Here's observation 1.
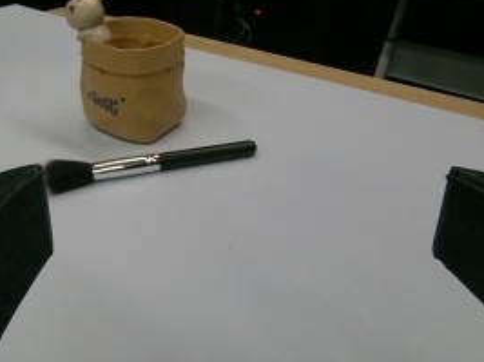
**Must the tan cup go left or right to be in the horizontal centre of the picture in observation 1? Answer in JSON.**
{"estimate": "right"}

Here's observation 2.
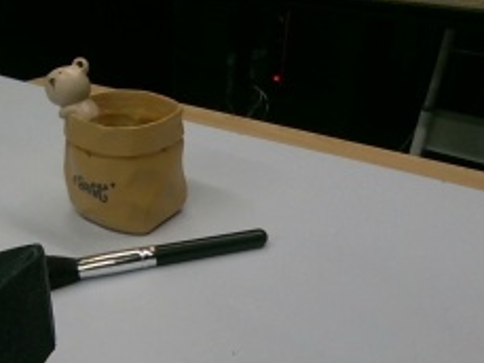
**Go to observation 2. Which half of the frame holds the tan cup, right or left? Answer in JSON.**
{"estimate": "left"}

